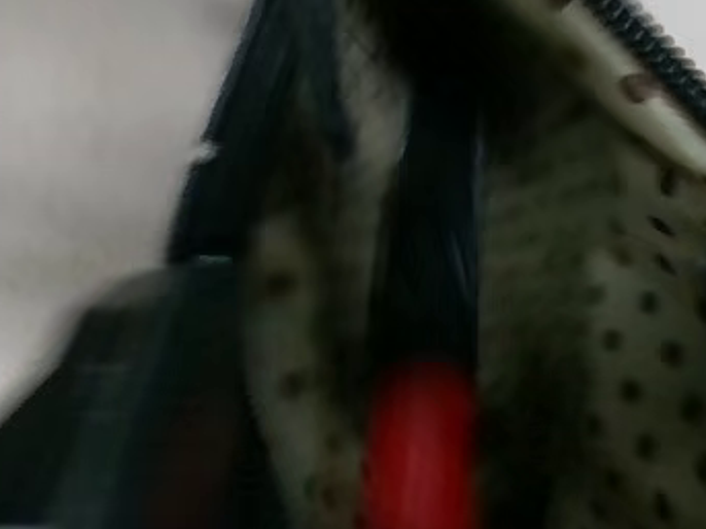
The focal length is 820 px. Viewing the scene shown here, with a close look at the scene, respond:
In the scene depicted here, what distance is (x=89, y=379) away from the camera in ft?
0.222

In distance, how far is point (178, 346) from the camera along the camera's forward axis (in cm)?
7.4

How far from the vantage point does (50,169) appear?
177 millimetres

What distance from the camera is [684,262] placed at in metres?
0.099

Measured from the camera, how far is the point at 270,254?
10.1cm

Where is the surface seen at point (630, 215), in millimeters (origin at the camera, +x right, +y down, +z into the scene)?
(36, -6, 104)

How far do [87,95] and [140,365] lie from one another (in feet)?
0.420

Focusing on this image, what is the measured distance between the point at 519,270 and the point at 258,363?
4.3 cm

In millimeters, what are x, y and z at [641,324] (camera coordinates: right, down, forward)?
(38, 8, 105)

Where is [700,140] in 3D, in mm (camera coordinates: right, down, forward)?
(39, -14, 89)

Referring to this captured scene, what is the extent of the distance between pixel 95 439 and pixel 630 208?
0.234 ft

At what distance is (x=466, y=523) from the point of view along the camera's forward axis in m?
0.110

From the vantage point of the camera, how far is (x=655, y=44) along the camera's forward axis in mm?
92

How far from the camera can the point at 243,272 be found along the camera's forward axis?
9.6cm

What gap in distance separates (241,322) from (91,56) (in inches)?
4.42

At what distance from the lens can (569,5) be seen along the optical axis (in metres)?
0.091

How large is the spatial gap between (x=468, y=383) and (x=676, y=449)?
30 mm
